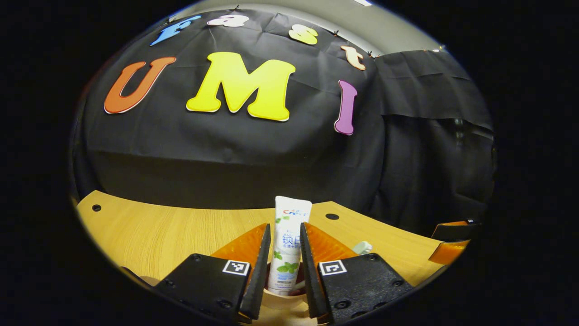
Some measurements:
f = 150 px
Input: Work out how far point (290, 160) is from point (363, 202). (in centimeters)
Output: roughly 66.4 cm
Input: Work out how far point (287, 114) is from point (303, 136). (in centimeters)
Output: roughly 11.9 cm
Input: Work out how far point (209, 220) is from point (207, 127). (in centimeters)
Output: roughly 33.6 cm
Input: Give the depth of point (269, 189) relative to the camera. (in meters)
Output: roughly 0.528 m
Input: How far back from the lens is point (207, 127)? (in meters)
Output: roughly 0.382 m
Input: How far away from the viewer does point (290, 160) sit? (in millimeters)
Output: roughly 549 mm
